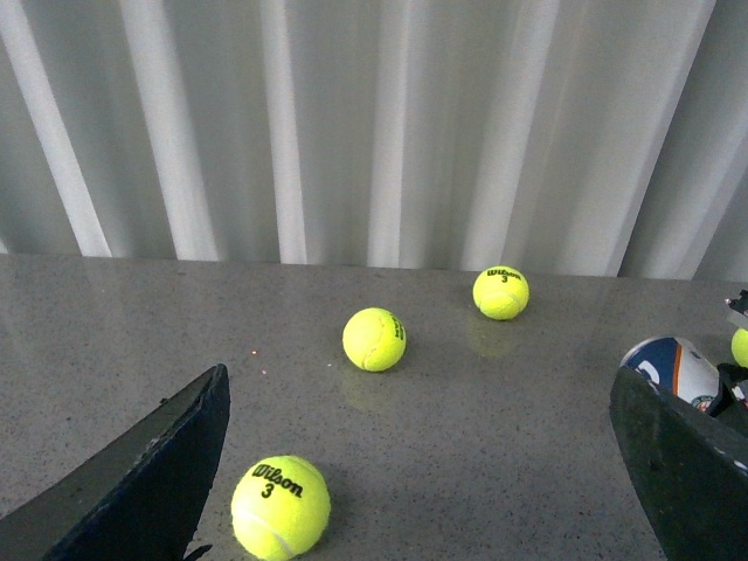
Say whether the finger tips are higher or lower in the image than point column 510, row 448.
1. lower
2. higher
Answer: 2
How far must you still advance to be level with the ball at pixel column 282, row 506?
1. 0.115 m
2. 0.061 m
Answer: 1
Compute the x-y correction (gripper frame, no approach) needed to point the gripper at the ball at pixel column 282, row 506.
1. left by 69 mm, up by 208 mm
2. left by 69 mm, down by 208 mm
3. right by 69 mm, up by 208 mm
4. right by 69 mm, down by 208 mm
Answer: 2
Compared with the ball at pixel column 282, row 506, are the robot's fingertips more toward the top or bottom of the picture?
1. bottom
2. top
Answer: 2
